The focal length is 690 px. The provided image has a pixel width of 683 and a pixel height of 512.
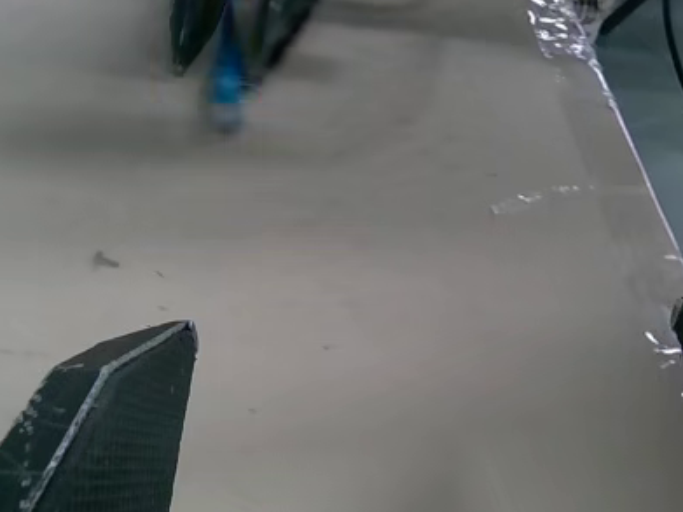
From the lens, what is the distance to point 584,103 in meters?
0.258

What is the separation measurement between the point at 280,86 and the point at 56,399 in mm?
196

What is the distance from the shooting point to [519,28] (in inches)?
11.40

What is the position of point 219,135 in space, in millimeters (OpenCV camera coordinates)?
(-40, -40, 233)

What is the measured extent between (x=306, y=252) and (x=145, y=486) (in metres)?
0.126

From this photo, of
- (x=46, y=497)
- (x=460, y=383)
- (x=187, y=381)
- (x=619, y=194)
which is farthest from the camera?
(x=619, y=194)

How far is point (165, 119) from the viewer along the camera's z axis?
0.778ft

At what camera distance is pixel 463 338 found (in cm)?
18.2

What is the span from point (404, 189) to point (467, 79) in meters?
0.068

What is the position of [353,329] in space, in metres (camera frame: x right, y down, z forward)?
(0.003, 0.020, 0.183)

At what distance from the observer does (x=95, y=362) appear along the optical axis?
0.078 meters

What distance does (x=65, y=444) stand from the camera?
64mm

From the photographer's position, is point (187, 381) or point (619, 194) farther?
point (619, 194)

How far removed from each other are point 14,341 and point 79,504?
0.410 ft

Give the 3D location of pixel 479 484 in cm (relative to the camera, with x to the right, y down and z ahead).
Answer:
(3.1, 5.2, 15.3)

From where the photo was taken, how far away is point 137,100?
0.797 feet

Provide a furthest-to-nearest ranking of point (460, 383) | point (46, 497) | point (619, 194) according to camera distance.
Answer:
point (619, 194) → point (460, 383) → point (46, 497)

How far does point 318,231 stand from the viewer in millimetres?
208

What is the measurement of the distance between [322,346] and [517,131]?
116 mm

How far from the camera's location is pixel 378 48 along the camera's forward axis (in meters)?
0.272

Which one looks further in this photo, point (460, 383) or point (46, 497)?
point (460, 383)

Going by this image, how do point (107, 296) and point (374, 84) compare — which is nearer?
point (107, 296)

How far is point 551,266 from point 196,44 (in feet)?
0.490
